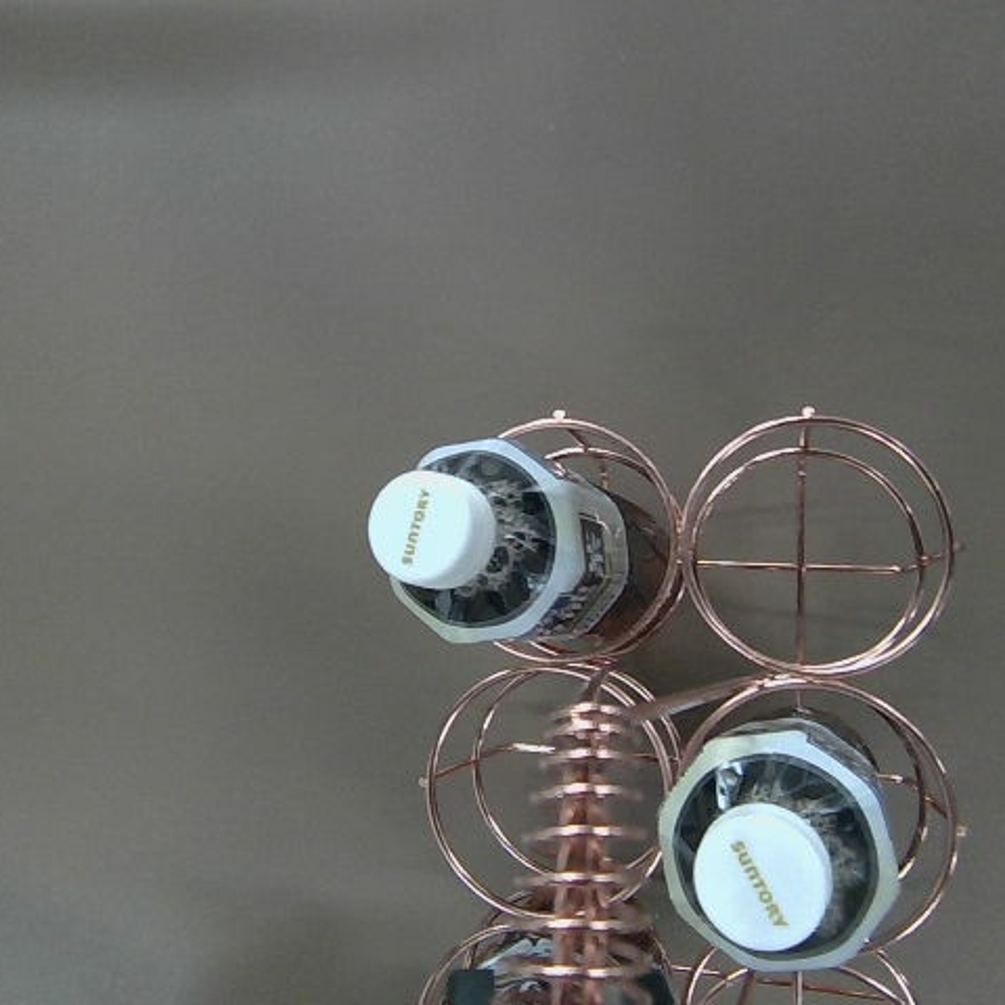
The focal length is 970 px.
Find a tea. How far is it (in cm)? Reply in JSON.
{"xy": [447, 522], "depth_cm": 28.5}
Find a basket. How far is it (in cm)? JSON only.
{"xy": [819, 566], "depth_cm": 45.5}
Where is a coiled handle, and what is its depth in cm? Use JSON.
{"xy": [583, 809], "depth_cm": 33.4}
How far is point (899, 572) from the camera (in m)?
0.449
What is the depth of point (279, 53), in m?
0.507
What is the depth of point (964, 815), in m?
0.440
